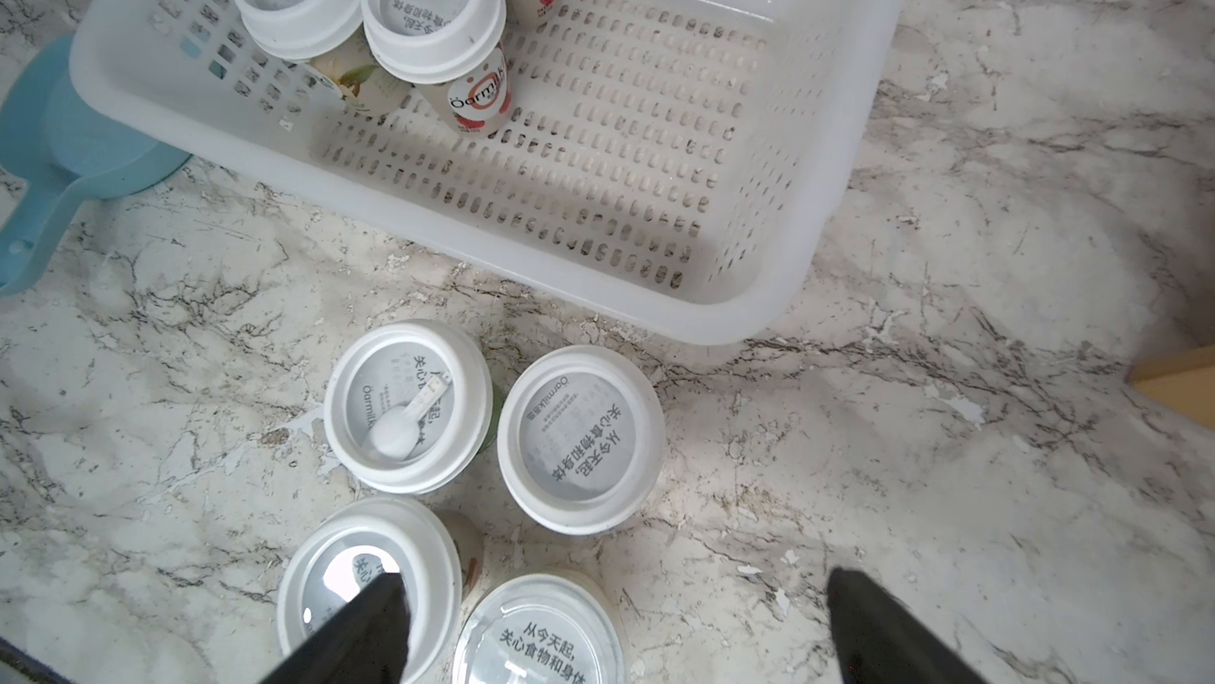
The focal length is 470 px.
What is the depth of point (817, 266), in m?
0.28
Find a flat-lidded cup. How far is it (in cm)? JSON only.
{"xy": [538, 670], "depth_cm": 19.2}
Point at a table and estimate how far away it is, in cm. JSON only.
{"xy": [951, 427], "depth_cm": 25.2}
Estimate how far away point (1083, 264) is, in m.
0.26
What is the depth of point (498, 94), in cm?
28.0
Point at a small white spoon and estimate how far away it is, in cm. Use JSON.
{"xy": [403, 419], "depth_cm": 20.7}
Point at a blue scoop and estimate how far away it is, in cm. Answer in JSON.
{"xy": [65, 156], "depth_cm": 33.0}
